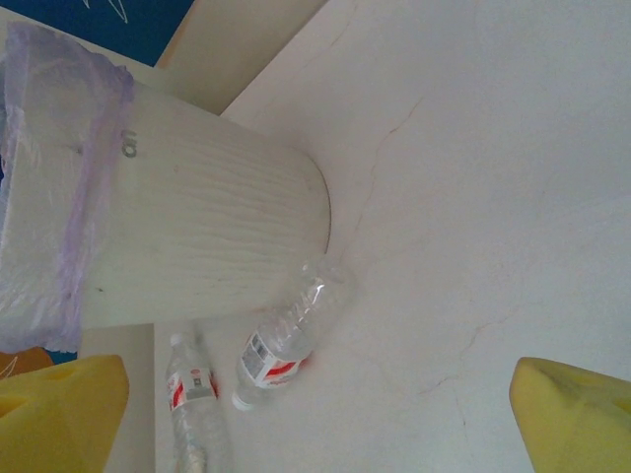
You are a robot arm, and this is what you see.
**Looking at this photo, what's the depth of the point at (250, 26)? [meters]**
It's roughly 0.566 m from the lens.

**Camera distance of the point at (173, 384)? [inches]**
22.8 in from the camera.

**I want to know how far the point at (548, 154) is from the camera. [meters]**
The depth is 0.288 m.

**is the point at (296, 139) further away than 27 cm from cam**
yep

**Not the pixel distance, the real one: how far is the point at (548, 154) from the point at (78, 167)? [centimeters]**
Around 34.5 cm.

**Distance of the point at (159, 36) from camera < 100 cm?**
yep

